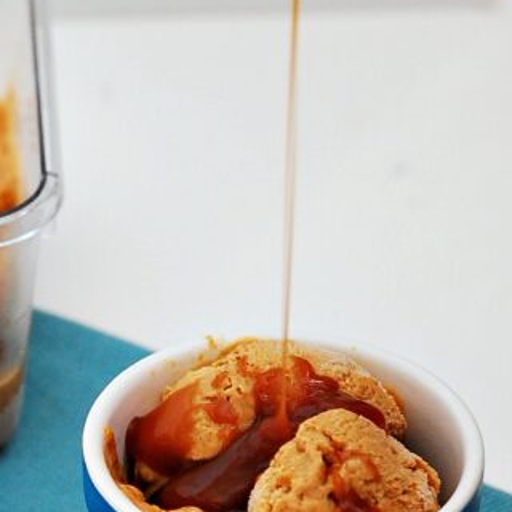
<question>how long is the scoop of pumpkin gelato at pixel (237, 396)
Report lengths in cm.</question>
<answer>5.2 centimeters.</answer>
